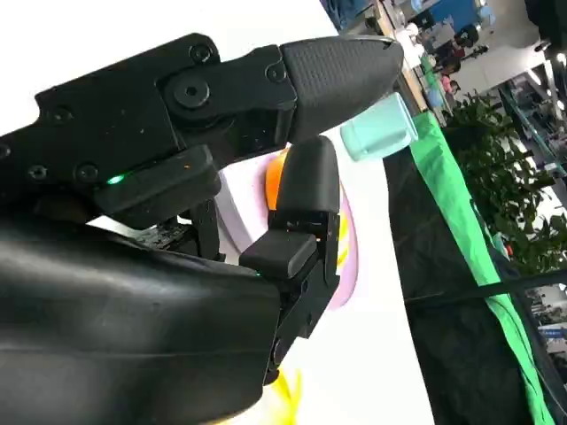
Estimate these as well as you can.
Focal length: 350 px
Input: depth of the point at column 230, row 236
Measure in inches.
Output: 10.2 in.
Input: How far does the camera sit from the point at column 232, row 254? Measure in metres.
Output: 0.257 m.
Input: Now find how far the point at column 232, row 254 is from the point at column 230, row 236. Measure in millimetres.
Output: 13 mm.
